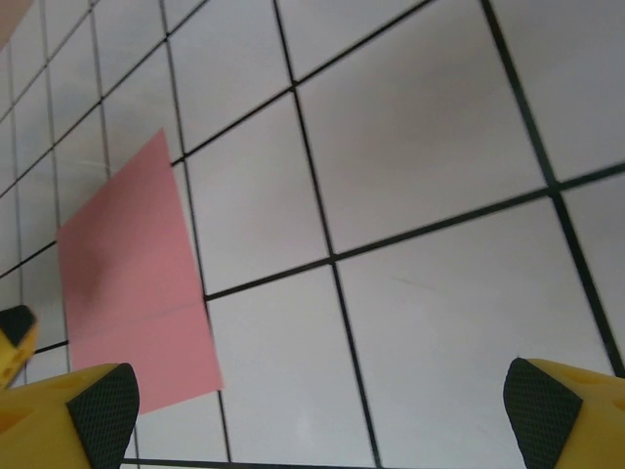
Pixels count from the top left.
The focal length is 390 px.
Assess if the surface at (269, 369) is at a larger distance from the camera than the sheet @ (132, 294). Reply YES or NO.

NO

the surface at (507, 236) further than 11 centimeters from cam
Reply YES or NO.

YES

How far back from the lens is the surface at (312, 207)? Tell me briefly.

The camera depth at the surface at (312, 207) is 20.4 centimeters.

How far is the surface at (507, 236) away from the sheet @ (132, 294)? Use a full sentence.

The distance of the surface at (507, 236) from the sheet @ (132, 294) is about 26.4 centimeters.

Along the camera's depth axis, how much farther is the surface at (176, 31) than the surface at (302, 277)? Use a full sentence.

The surface at (176, 31) is more remote from the camera than the surface at (302, 277) by 7.7 centimeters.

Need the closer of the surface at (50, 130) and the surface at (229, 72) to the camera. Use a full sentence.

Comparing how far the surface at (50, 130) and the surface at (229, 72) are from the camera, the nearer is the surface at (229, 72).

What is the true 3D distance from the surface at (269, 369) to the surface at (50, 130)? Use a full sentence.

Measured in 3D, the distance from the surface at (269, 369) to the surface at (50, 130) is 36.4 centimeters.

